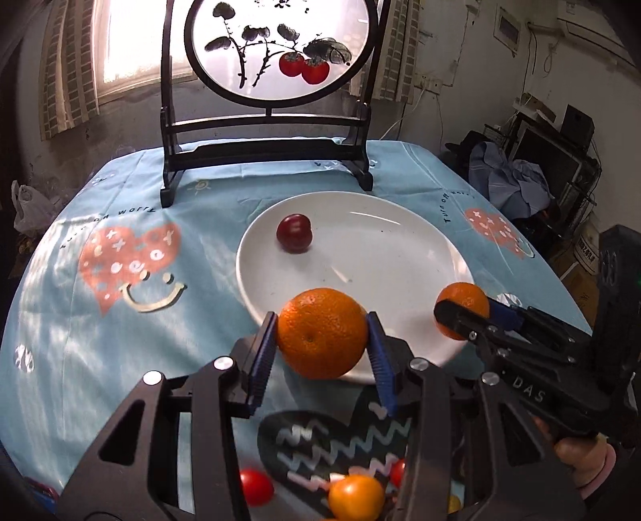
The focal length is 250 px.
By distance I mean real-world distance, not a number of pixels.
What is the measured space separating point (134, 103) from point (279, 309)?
105.9cm

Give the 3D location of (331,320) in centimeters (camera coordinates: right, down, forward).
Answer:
(0.5, 2.9, 10.4)

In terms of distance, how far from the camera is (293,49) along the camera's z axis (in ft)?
0.92

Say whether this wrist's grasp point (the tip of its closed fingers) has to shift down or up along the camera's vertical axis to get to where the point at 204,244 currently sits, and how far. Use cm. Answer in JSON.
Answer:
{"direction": "up", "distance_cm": 4.6}

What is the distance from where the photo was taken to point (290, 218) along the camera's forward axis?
0.26 meters

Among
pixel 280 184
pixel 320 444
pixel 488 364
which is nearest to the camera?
pixel 488 364

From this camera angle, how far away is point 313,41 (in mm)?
272

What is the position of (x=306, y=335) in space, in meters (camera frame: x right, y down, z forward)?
(-0.006, 0.035, 0.102)

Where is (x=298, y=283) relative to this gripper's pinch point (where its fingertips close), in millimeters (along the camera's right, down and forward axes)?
(-22, -5, 115)

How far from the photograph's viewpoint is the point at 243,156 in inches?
15.13

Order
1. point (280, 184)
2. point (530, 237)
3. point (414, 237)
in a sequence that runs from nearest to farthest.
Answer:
point (414, 237) < point (280, 184) < point (530, 237)

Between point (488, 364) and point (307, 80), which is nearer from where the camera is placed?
point (488, 364)

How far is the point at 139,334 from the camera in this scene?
0.17 m

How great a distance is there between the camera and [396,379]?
0.07 metres

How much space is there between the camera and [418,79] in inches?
34.95

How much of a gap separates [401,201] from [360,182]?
0.278ft

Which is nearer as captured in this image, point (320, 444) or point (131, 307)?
point (320, 444)

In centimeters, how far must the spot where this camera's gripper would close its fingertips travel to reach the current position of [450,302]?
9.3

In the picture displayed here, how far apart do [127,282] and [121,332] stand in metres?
0.06

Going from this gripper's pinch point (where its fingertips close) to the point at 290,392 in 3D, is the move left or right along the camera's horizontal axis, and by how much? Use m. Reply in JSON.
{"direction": "left", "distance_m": 0.023}

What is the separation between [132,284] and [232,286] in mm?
119

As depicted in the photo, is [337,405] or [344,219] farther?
[344,219]

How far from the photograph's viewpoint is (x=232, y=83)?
1.006ft

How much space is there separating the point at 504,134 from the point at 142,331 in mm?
1663

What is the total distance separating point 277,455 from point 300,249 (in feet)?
0.67

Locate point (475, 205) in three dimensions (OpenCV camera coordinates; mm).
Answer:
(308, -96, 415)

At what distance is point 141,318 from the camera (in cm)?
18.6
